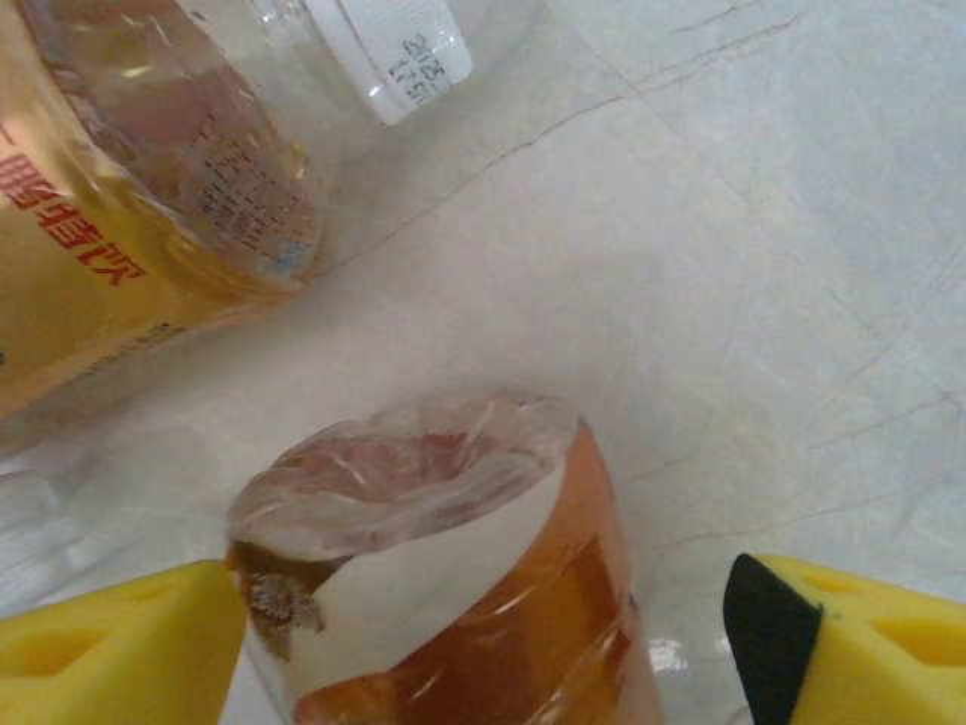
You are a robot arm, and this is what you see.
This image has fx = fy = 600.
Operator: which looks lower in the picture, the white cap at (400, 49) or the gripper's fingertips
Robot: The gripper's fingertips
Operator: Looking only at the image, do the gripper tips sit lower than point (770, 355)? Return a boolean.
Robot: True
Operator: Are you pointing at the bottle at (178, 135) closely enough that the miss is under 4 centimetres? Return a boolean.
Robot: False
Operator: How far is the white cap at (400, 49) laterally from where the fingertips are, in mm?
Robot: 12 millimetres left
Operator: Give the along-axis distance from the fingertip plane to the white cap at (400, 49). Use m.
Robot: Around 0.025 metres
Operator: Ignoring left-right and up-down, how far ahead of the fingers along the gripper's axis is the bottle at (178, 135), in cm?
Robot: Around 1.9 centimetres
